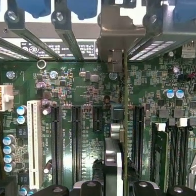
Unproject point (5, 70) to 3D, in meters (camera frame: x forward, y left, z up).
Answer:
(0.196, 0.089, 0.027)

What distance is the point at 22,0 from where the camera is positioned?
76mm

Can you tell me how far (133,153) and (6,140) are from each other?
126mm

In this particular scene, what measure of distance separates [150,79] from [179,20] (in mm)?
114

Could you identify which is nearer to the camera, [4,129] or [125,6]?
[125,6]

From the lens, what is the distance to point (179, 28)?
8.9 cm

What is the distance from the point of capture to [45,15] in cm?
8.4

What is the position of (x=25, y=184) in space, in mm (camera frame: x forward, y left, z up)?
(199, 73, -88)

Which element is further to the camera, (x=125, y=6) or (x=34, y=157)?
(x=34, y=157)

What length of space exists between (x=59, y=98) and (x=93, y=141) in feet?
0.18

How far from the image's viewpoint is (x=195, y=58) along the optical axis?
19.5cm

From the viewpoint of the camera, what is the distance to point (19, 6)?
78 millimetres

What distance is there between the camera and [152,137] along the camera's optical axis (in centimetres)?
20.0

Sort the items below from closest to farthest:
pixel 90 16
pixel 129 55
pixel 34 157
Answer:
pixel 90 16, pixel 129 55, pixel 34 157

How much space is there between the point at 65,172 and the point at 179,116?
0.425 feet

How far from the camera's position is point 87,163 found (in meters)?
0.20

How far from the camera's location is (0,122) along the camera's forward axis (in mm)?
195
